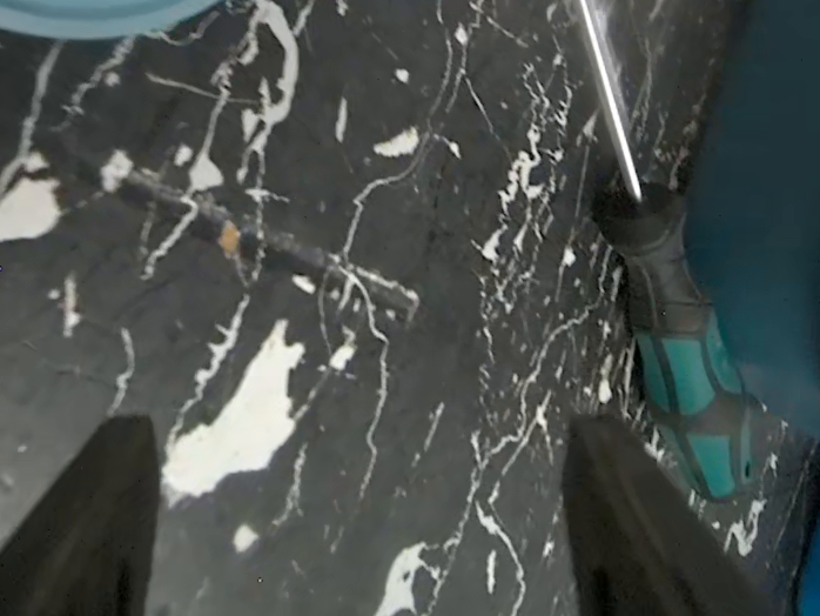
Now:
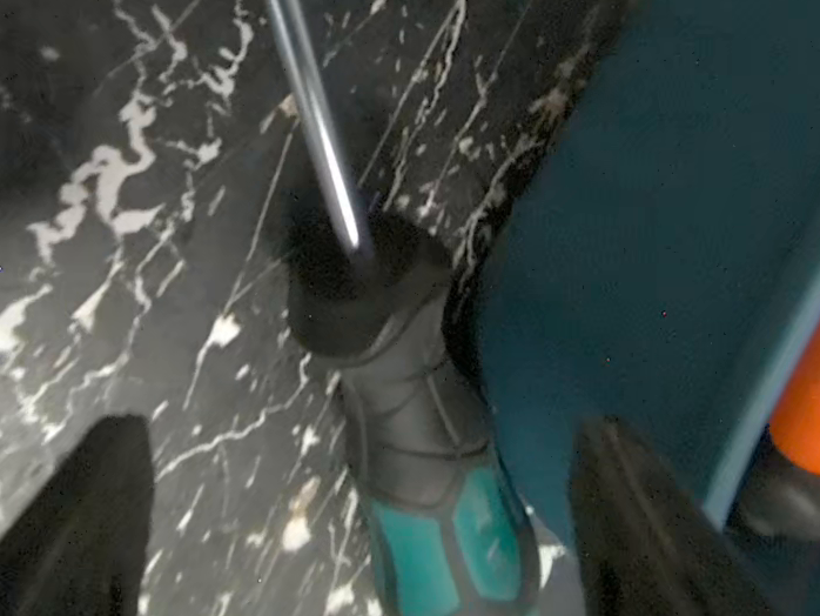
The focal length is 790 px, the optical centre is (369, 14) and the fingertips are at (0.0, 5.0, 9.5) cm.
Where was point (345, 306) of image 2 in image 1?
[635, 221]
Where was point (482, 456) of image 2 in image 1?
[713, 310]
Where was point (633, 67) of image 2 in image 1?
[731, 103]
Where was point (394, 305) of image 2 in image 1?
[664, 218]
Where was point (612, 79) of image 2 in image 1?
[721, 111]
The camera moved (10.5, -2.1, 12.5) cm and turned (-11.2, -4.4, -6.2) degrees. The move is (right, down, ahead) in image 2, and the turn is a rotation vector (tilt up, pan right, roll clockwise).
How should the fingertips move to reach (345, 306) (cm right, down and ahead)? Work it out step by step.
In image 1: (635, 221)
Lens distortion: small
Without the rotation = (635, 221) rotated by (11.2, 4.4, 6.2) degrees = (678, 96)
Parallax in x = 678 - 345 = 333 px
Pixels from centre = 678 - 369 = 309 px
Depth = (focal length × move right - pixels from centre × move ahead) / parallax = (790 × 10.5 - 309 × 12.5) / 333 = (8295 - 3862.5) / 333 = 4432.5 / 333 = 13.3 cm
Right of the camera ≈ -0.4 cm
Down from the camera ≈ 4.6 cm
From the fingertips = (right, down, depth) - fingertips = (-0.4, 4.6, 13.3) - (0.0, 5.0, 9.5) = (-0.4, -0.4, 3.8) cm
If I closed now, would that point be between the fingertips? no
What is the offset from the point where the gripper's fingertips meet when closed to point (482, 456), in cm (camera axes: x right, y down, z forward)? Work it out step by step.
In image 1: (713, 310)
Lens distortion: small
Without the rotation = (713, 310) rotated by (11.2, 4.4, 6.2) degrees = (740, 188)
Parallax in y = 188 - 456 = -268 px
Pixels from centre = 188 - 14 = 174 px
Depth = (focal length × move down - pixels from centre × move ahead) / parallax = (790 × (-2.1) - 174 × 12.5) / (-268) = (-1659 - 2175) / (-268) = -3834 / (-268) = 14.3 cm
Right of the camera ≈ 2.1 cm
Down from the camera ≈ 7.5 cm
From the fingertips = (right, down, depth) - fingertips = (2.1, 7.5, 14.3) - (0.0, 5.0, 9.5) = (2.1, 2.5, 4.8) cm
If I closed now, would that point be between the fingertips? no
